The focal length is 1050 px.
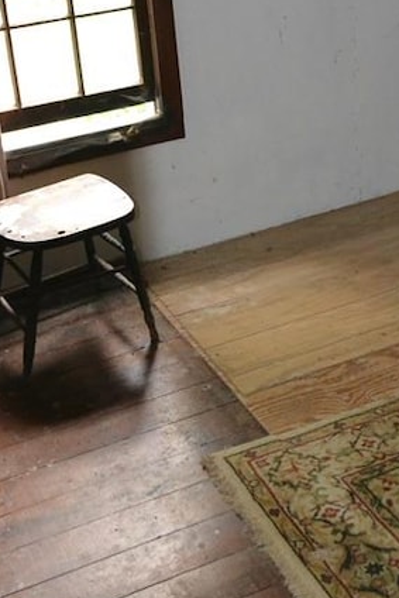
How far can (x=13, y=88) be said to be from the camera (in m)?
3.62

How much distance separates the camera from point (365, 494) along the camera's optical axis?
2.74 metres

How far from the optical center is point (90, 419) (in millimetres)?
3189

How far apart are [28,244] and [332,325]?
1.04 meters

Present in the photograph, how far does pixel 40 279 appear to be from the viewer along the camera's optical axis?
3305mm

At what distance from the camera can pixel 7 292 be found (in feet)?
12.1

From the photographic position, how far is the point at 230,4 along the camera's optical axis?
377 cm

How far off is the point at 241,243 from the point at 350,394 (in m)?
1.14

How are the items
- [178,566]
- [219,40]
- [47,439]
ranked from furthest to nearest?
[219,40] > [47,439] > [178,566]

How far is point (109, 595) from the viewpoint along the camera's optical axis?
2.57 meters

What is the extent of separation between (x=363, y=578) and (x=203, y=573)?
381 mm

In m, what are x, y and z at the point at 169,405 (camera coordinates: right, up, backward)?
(-0.09, -0.31, -3.21)

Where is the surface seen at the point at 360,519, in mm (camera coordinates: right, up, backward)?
(404, -548, -2664)

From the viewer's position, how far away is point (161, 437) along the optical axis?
307 cm

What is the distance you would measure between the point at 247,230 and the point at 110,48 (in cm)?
94

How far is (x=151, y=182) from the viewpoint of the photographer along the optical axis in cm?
392

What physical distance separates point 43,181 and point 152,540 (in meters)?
1.51

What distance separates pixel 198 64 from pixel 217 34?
13 centimetres

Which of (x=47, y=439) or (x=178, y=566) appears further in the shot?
(x=47, y=439)

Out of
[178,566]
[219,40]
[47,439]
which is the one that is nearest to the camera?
[178,566]

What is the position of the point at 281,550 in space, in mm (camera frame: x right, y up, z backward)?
(202, -606, -2609)

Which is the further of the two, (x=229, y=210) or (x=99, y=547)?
(x=229, y=210)

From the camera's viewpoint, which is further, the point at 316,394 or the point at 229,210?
the point at 229,210
